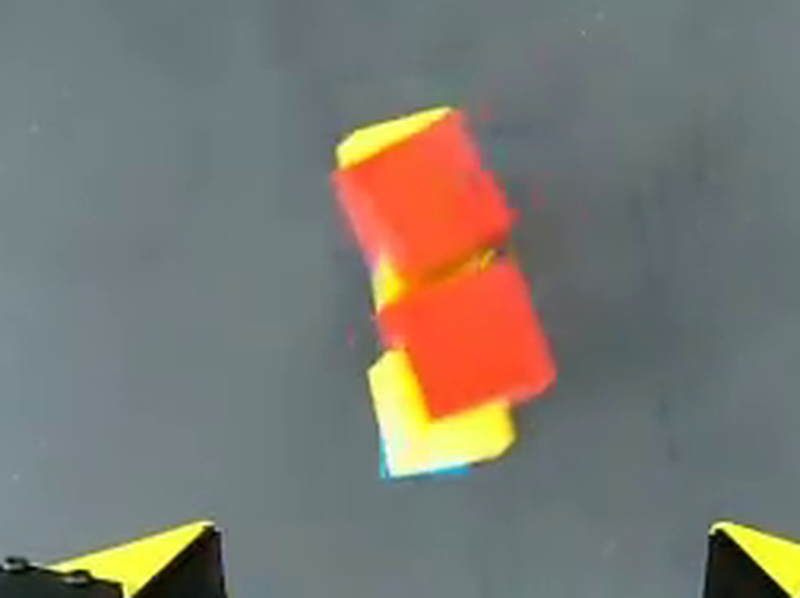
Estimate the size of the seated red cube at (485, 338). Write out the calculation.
Actual size ~ 2.8 cm
Edges: (413, 364), (535, 321)
Size in pixels = sqrt((535 - 413)**2 + (364 - 321)**2) = 129 px
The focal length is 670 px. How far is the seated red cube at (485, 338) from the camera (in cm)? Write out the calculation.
Distance from the camera = focal length * actual size / size in pixels = 670 * 2.8 / 129 = 14.5 cm
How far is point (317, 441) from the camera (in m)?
0.26
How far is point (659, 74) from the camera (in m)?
0.29
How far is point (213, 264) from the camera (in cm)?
26.1
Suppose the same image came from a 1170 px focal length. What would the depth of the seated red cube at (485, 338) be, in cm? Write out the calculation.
Distance from the camera = focal length * actual size / size in pixels = 1170 * 2.8 / 129 = 25.4 cm
